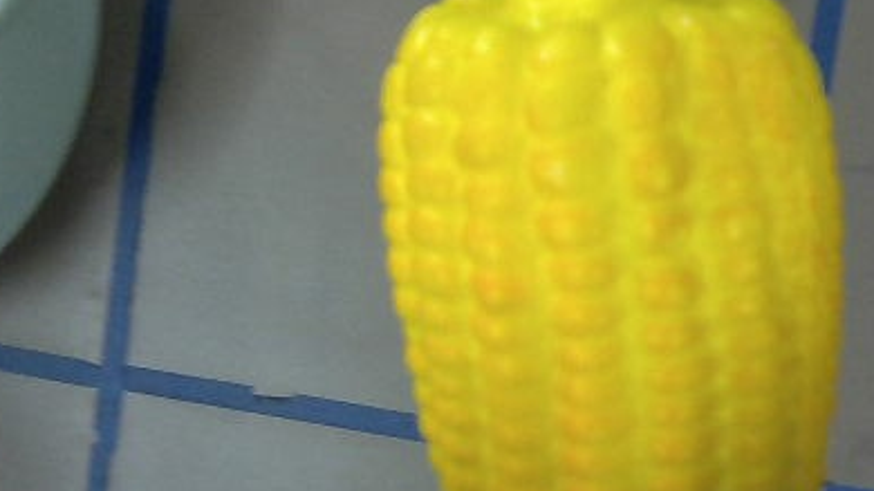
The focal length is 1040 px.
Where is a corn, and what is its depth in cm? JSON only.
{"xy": [612, 182], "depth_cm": 10.4}
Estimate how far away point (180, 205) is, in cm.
39.1
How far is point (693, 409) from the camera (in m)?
0.109
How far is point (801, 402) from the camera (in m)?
0.115
